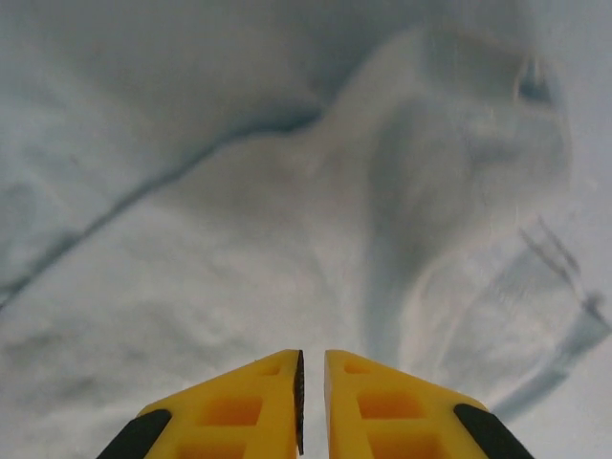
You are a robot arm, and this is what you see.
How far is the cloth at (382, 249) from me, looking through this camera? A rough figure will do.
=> 5 inches
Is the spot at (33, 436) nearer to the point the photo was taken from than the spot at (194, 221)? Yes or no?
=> no
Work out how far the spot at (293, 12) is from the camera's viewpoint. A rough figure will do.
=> 4 inches
